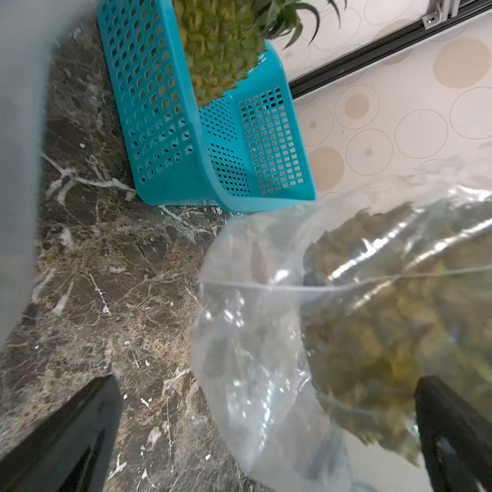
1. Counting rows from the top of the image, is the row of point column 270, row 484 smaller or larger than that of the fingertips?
larger
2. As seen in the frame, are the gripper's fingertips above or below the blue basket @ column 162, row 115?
below
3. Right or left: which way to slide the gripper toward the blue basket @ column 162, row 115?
left
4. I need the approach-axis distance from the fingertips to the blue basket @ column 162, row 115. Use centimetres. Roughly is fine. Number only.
20
